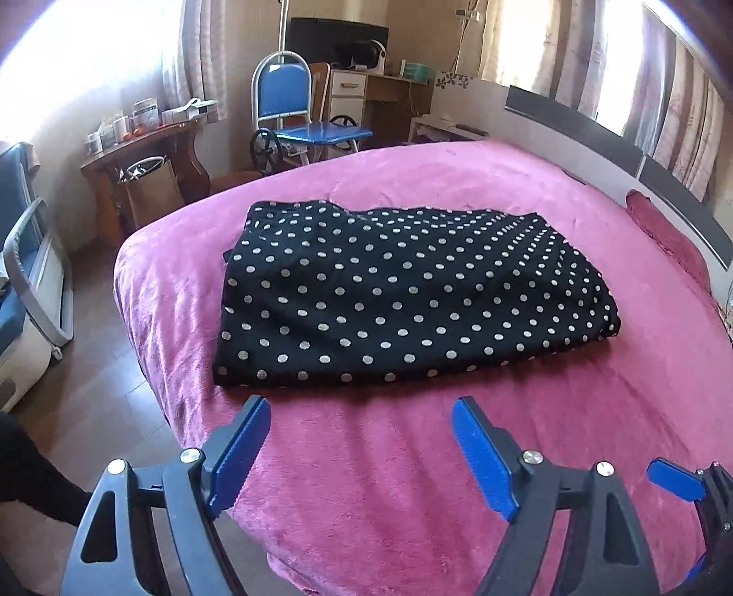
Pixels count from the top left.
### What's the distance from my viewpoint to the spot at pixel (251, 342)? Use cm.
About 18.3 cm

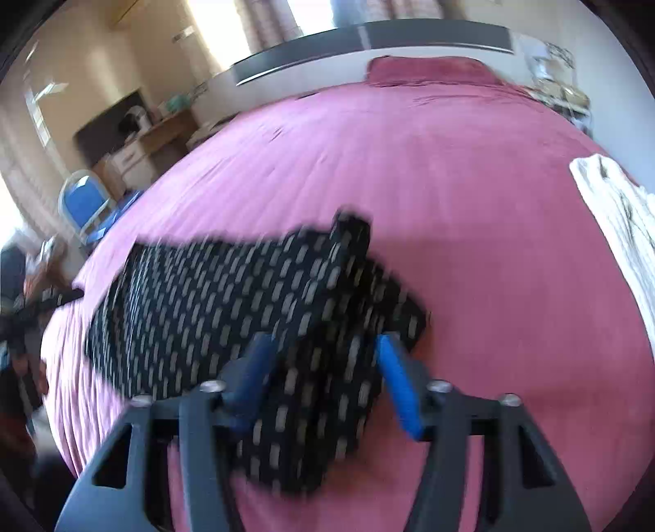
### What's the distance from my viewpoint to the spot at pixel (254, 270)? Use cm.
About 21.5 cm

